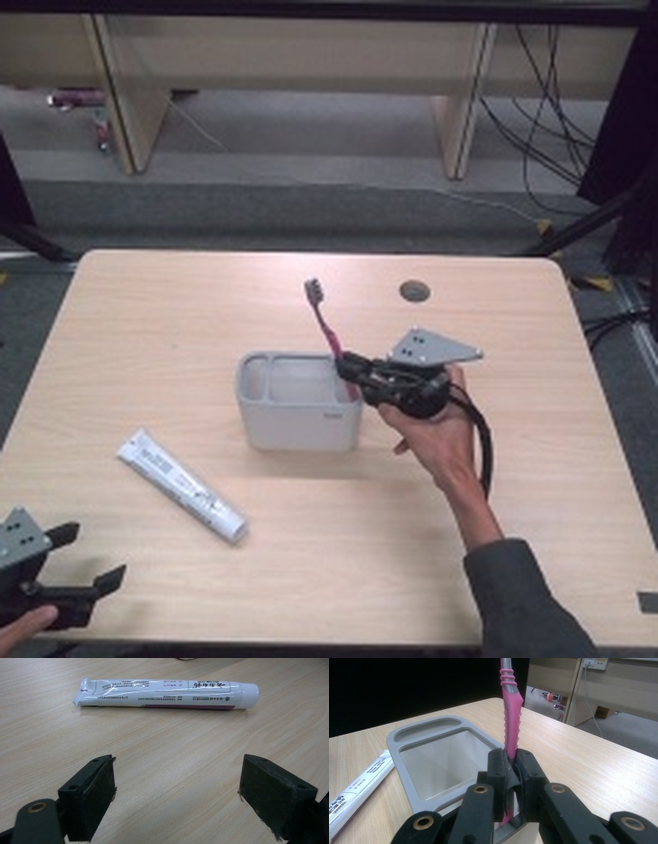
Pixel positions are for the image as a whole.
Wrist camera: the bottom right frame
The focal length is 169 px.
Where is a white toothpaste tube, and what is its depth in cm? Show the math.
Location: (355, 786)
Edges: (347, 787), (364, 801)
Size in pixels = √((364 − 347)² + (801 − 787)²) = 22 px
True size ≈ 3.0 cm
Depth = focal length × true size ÷ size in pixels = 169 × 3.0 ÷ 22 = 23.0 cm
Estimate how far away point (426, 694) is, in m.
0.709
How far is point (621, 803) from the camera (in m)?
0.228
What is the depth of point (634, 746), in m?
1.410
